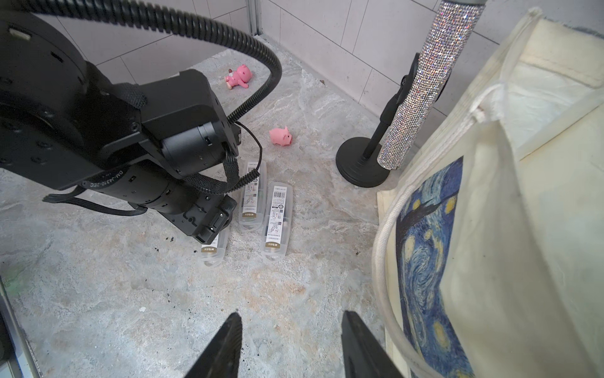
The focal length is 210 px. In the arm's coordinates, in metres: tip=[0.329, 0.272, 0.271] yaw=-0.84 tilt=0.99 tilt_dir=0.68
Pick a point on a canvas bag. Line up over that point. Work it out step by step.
Canvas bag: at (522, 229)
Going straight down, the gripper lands at: (281, 329)
Gap right in the picture ≈ 0.114 m
Gap up in the picture ≈ 0.039 m
Picture right, in the arm's axes = (cos(yaw), sin(yaw)) = (cos(-0.84), sin(-0.84)) = (0.667, -0.745)
Picture up, in the arm's axes = (-sin(yaw), cos(yaw)) = (0.745, 0.667)
Move = gap right × picture right + gap up × picture up = 0.114 × (0.667, -0.745) + 0.039 × (0.745, 0.667) = (0.105, -0.059) m
Target = tip + move = (0.329, 0.272) + (0.105, -0.059) = (0.434, 0.213) m
Distance to move = √(0.105² + (-0.059)²) = 0.120 m
Lined up already (within 0.02 m)? 0.120 ≥ 0.02, so no
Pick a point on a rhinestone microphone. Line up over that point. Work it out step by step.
Rhinestone microphone: at (422, 82)
Going straight down, the gripper lands at: (281, 329)
Gap right in the picture ≈ 0.151 m
Gap up in the picture ≈ 0.230 m
Picture right, in the arm's axes = (cos(yaw), sin(yaw)) = (cos(-0.84), sin(-0.84)) = (0.667, -0.745)
Picture up, in the arm's axes = (-sin(yaw), cos(yaw)) = (0.745, 0.667)
Move = gap right × picture right + gap up × picture up = 0.151 × (0.667, -0.745) + 0.230 × (0.745, 0.667) = (0.272, 0.041) m
Target = tip + move = (0.329, 0.272) + (0.272, 0.041) = (0.601, 0.313) m
Distance to move = √(0.272² + 0.041²) = 0.275 m
Lined up already (within 0.02 m)? 0.275 ≥ 0.02, so no
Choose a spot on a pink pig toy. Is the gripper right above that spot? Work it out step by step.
Pink pig toy: at (280, 136)
Going straight down, the gripper lands at: (281, 329)
Gap right in the picture ≈ -0.014 m
Gap up in the picture ≈ 0.336 m
Picture right, in the arm's axes = (cos(yaw), sin(yaw)) = (cos(-0.84), sin(-0.84)) = (0.667, -0.745)
Picture up, in the arm's axes = (-sin(yaw), cos(yaw)) = (0.745, 0.667)
Move = gap right × picture right + gap up × picture up = -0.014 × (0.667, -0.745) + 0.336 × (0.745, 0.667) = (0.241, 0.235) m
Target = tip + move = (0.329, 0.272) + (0.241, 0.235) = (0.570, 0.507) m
Distance to move = √(0.241² + 0.235²) = 0.337 m
Lined up (within 0.02 m)? 0.337 ≥ 0.02, so no
